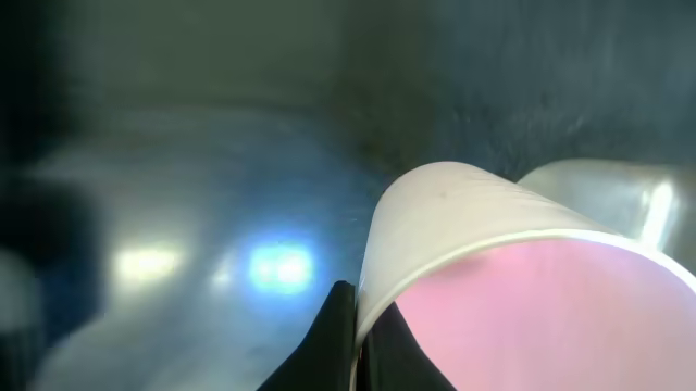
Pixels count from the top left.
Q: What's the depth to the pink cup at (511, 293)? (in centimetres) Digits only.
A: 12.7
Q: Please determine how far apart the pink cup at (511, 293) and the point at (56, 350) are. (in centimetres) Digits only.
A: 22.8
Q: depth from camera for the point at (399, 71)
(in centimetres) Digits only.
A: 20.0
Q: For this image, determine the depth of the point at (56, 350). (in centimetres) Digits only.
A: 18.8
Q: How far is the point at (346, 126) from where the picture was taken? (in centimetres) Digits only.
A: 20.0
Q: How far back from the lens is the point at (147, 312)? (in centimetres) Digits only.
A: 19.5
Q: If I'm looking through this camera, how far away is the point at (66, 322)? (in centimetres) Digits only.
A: 18.6
